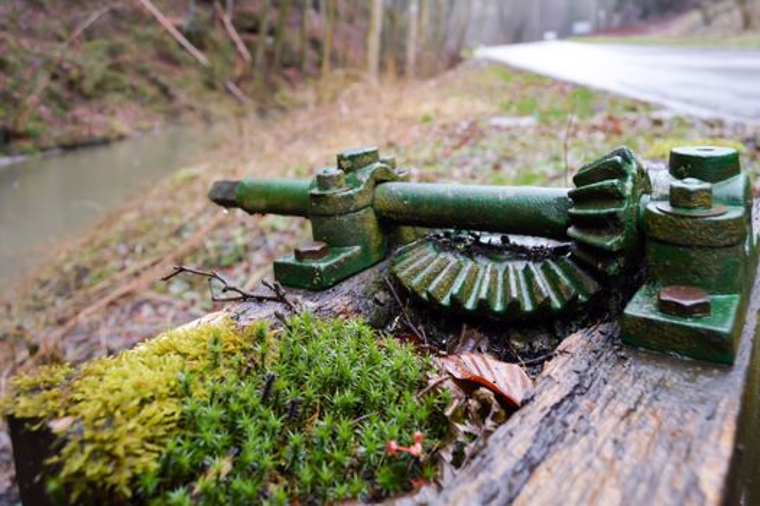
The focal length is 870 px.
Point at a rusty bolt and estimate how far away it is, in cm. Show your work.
Position in the image: (684, 301)
Edge pixels: (658, 298), (708, 304)
Size in the image = sqrt((708 - 658)^2 + (304 - 298)^2) = 50 px
Actual size: about 4.0 cm
Distance from the camera = focal length * actual size / size in the image = 870 * 4.0 / 50 = 69.6 cm
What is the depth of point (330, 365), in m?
0.71
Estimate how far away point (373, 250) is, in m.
0.93
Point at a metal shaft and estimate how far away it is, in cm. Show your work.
Position in the image: (476, 207)
Edge pixels: (373, 201), (567, 213)
Size in the image = sqrt((567 - 373)^2 + (213 - 201)^2) = 194 px
Actual size: about 19.0 cm
Distance from the camera = focal length * actual size / size in the image = 870 * 19.0 / 194 = 85.2 cm
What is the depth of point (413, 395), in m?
0.69
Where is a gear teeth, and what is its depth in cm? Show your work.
Position in the image: (493, 282)
Edge pixels: (392, 269), (598, 289)
Size in the image = sqrt((598 - 392)^2 + (289 - 269)^2) = 207 px
Actual size: about 19.6 cm
Distance from the camera = focal length * actual size / size in the image = 870 * 19.6 / 207 = 82.4 cm
